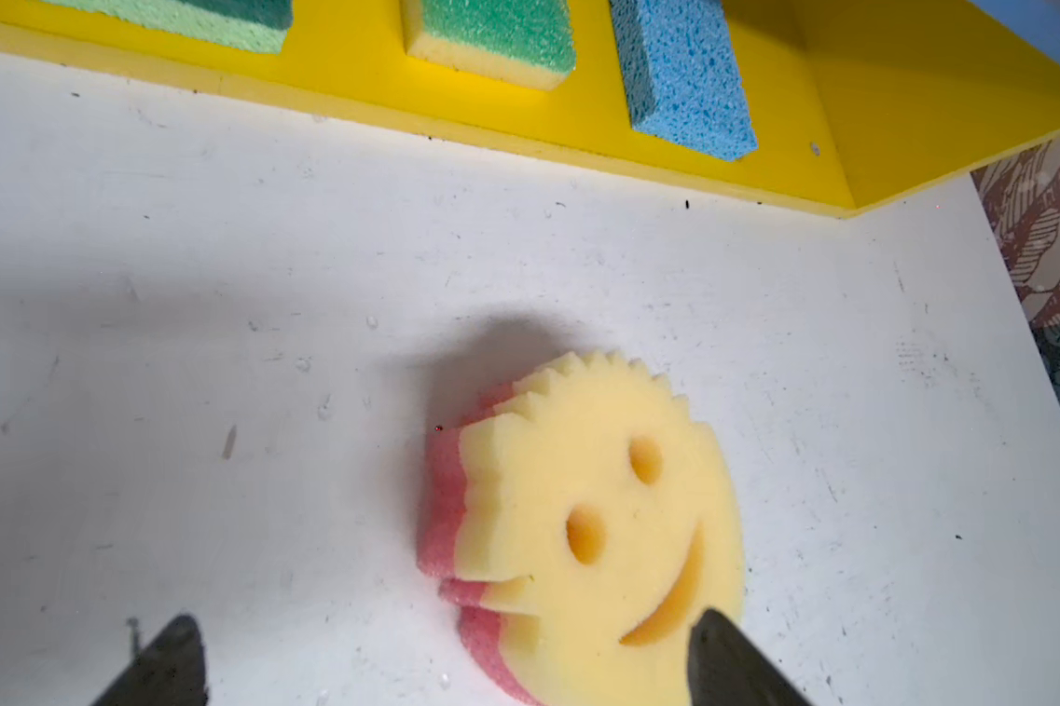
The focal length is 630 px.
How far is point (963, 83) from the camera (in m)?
0.350
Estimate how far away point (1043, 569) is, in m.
0.414
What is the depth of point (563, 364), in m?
0.201
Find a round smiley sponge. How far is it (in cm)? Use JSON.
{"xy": [581, 552], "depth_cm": 19.0}
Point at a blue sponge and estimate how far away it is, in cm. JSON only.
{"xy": [681, 71], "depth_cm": 30.2}
